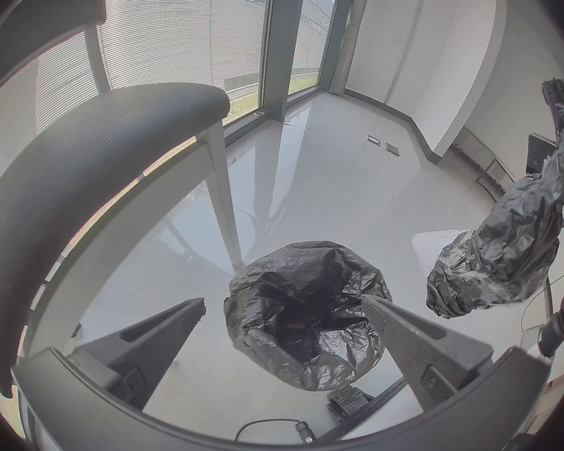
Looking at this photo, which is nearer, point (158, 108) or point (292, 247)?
point (158, 108)

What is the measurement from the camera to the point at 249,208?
612mm

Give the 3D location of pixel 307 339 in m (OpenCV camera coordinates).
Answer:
(0.043, 0.193, 0.252)

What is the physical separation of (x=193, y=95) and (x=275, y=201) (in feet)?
1.778

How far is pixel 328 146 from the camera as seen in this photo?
0.957m

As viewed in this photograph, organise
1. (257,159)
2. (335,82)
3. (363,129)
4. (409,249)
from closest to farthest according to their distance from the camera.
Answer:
1. (409,249)
2. (257,159)
3. (363,129)
4. (335,82)

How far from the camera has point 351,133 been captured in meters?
1.149

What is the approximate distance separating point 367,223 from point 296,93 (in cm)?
154.0

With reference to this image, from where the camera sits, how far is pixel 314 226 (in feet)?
2.003

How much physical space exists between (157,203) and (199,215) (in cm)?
46.9

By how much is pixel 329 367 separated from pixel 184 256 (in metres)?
0.477

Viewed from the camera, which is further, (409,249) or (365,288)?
(409,249)

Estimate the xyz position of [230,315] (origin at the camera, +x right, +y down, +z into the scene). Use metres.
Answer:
(-0.076, 0.136, 0.230)

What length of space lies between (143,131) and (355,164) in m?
1.007

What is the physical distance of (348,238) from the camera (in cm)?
60.2

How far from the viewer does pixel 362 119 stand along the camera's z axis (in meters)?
1.419

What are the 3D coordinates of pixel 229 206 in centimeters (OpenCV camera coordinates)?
(-8.9, -3.2, 27.5)

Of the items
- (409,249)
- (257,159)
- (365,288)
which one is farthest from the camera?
(257,159)

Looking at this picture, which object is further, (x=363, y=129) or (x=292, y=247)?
(x=363, y=129)

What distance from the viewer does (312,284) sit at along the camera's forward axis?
0.256m

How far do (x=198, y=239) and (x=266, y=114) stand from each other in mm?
925

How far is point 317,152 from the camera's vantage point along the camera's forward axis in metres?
0.893

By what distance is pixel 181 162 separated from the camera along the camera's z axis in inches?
5.43
